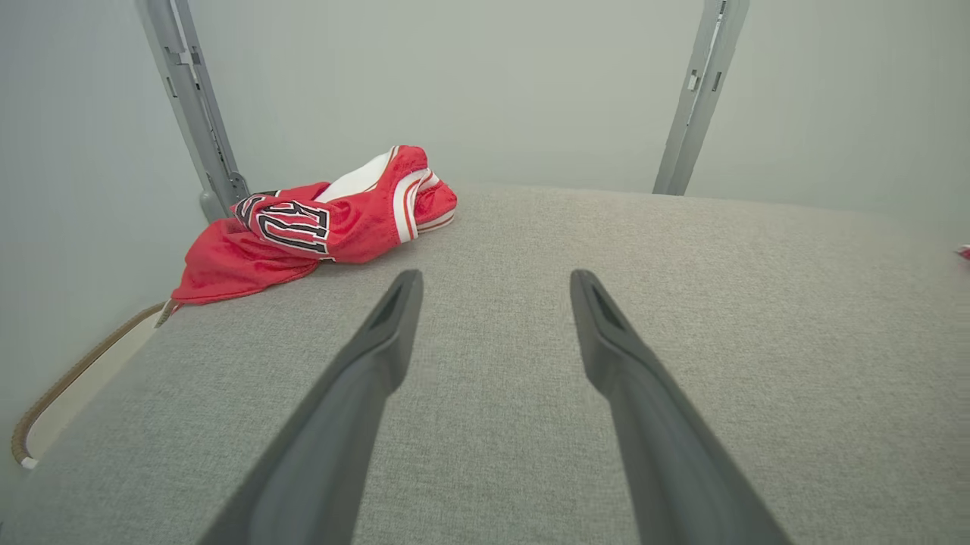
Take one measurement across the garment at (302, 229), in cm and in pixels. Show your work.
Physical span ≈ 26.4 cm
Opposite edges: (185, 269), (443, 183)
Span in pixels = √((443 - 185)² + (269 - 183)²) = 272 px
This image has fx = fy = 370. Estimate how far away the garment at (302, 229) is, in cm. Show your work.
Depth = focal length · physical span / span in pixels = 370 · 26.4 / 272 = 35.9 cm
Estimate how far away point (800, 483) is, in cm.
20.1
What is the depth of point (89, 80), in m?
0.496
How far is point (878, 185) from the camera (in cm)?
77.2
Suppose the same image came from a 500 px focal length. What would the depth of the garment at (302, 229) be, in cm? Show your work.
Depth = focal length · physical span / span in pixels = 500 · 26.4 / 272 = 48.5 cm
